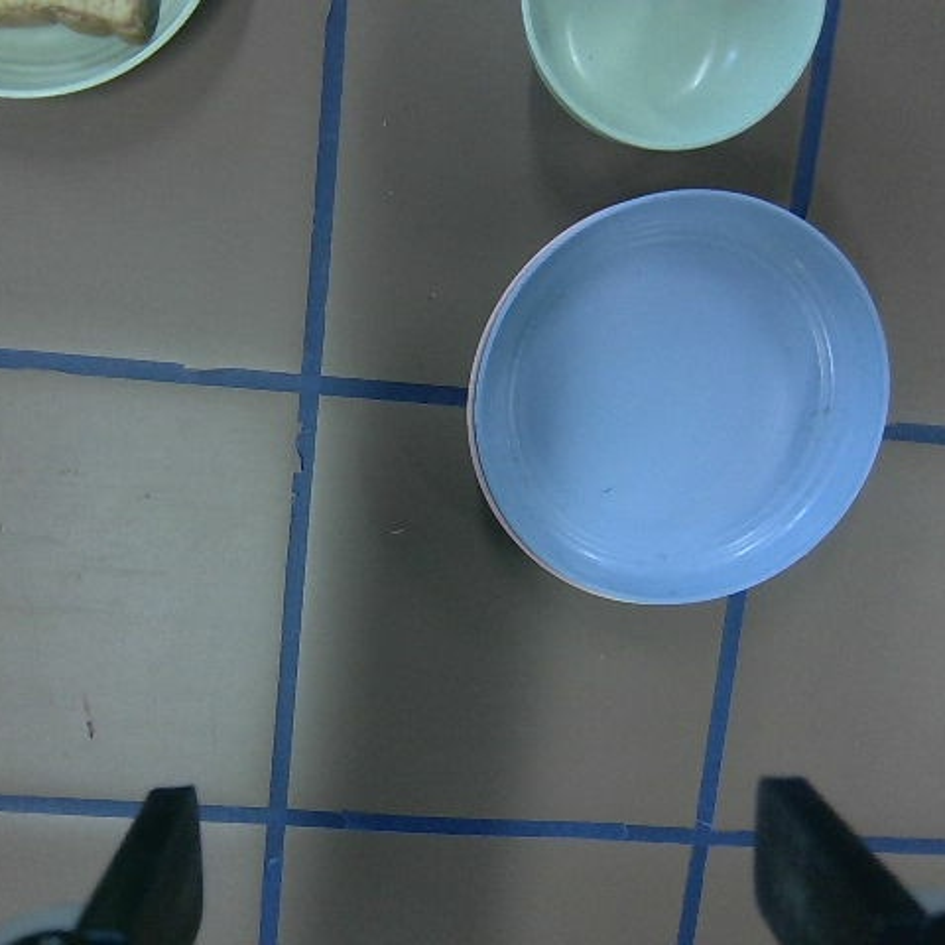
What's the blue plate at (682, 375)'s width in m? 0.209 m
